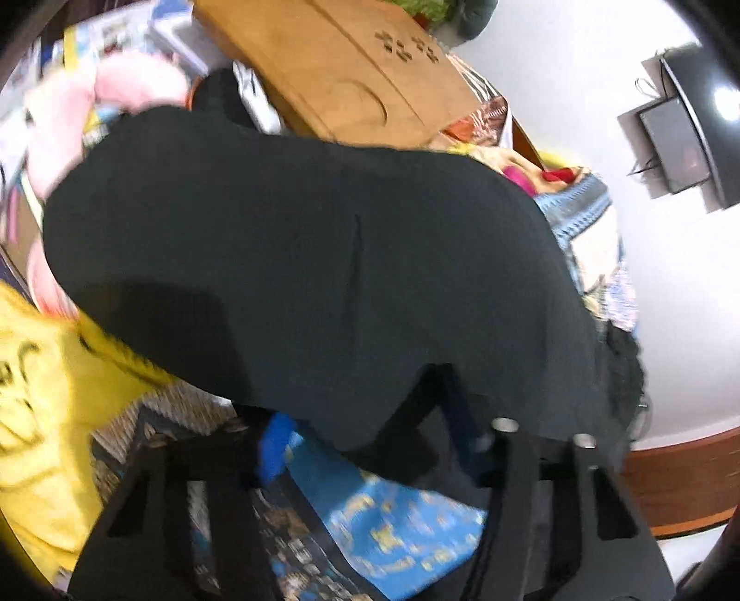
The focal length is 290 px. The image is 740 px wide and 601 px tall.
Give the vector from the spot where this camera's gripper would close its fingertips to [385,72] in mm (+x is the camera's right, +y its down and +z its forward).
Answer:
(16, -294, 117)

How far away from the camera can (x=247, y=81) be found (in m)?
0.174

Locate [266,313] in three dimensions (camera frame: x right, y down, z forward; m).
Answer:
(-0.033, 0.004, 0.086)

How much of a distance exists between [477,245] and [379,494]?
0.116 metres

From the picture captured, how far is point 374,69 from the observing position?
0.239 m

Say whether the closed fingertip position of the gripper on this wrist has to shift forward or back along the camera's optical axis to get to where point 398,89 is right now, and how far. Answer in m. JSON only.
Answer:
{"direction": "forward", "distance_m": 0.126}

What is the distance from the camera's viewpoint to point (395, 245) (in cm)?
11.1

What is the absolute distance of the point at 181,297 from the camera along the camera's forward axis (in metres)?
0.075

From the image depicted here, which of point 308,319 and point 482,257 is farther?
point 482,257

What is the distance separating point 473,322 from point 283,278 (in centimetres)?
7.9

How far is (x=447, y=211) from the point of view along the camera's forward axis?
0.122 m

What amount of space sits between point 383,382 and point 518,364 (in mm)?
72

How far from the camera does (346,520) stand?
0.088 meters

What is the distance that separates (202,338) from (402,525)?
106mm

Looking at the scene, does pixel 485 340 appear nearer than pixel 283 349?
No

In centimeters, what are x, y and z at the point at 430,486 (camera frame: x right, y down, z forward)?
(2.5, 7.8, 9.8)

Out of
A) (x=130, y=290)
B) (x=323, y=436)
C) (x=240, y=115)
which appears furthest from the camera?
(x=240, y=115)

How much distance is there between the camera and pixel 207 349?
0.077 meters

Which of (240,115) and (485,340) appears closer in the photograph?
(485,340)

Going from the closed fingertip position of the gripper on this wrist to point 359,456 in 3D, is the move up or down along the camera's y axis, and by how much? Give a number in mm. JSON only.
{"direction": "down", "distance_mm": 24}

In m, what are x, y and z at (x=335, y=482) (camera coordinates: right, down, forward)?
(-0.014, 0.070, 0.092)

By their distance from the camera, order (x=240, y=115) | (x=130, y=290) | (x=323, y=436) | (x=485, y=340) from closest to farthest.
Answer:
1. (x=130, y=290)
2. (x=323, y=436)
3. (x=485, y=340)
4. (x=240, y=115)

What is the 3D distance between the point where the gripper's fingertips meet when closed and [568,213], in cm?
40.5

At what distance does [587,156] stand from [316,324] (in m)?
1.430

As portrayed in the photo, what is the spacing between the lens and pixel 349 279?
10.1 centimetres

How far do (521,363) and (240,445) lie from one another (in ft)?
0.409

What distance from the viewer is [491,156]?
0.300m
